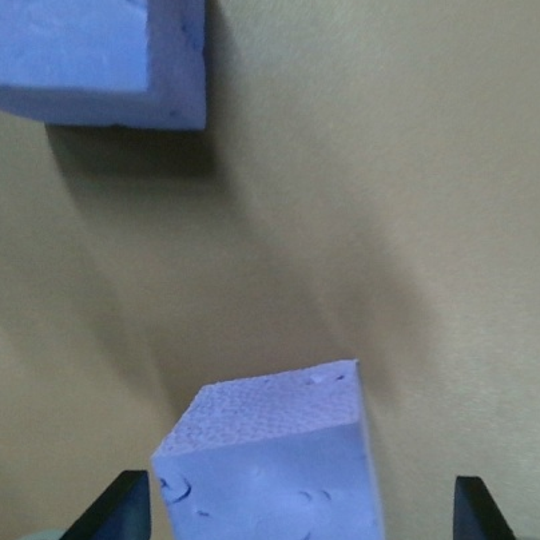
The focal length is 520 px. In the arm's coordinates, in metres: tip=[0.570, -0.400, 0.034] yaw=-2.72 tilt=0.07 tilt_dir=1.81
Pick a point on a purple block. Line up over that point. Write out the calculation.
Purple block: pixel (280, 507)
Spot straight below the gripper: (303, 501)
Gap right in the image ≈ -0.005 m
Gap up in the image ≈ 0.008 m
Image right, in the arm's axes = (cos(yaw), sin(yaw)) = (cos(-2.72), sin(-2.72)) = (-0.912, -0.409)
Image up, in the arm's axes = (-sin(yaw), cos(yaw)) = (0.409, -0.912)
Move = gap right × image right + gap up × image up = -0.005 × (-0.912, -0.409) + 0.008 × (0.409, -0.912) = (0.008, -0.005) m
New position = tip + move = (0.570, -0.400) + (0.008, -0.005) = (0.578, -0.405) m
Distance to move = √(0.008² + (-0.005)²) = 0.009 m
Lined up before the move (within 0.02 m)? 0.009 < 0.02, so yes
